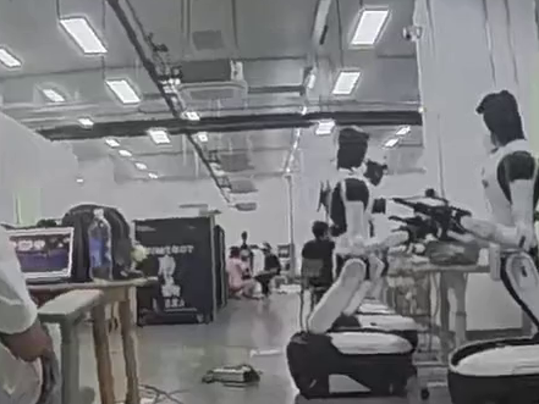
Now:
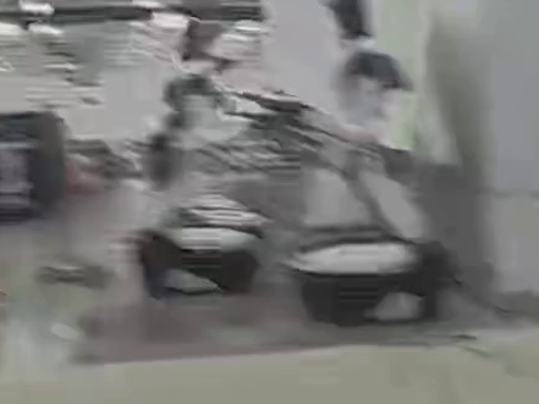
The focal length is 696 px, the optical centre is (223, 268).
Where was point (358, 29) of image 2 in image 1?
[509, 132]
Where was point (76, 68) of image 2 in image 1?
[234, 176]
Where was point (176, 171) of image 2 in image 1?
[333, 276]
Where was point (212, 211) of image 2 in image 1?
[368, 316]
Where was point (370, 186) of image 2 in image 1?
[524, 288]
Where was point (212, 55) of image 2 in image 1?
[366, 161]
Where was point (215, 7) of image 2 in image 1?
[369, 113]
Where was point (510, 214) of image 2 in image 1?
out of view
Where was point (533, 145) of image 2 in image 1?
out of view
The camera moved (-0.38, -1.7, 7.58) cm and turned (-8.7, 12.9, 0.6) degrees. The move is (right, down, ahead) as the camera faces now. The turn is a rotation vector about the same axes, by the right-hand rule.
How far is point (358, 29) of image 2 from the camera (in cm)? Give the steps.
Match in image 1: (509, 132)
Lens distortion: too large to triangulate
Depth ≈ 307.9 cm
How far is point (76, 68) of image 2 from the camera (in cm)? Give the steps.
Match in image 1: (234, 176)
Lens distortion: too large to triangulate
Depth ≈ 696.4 cm
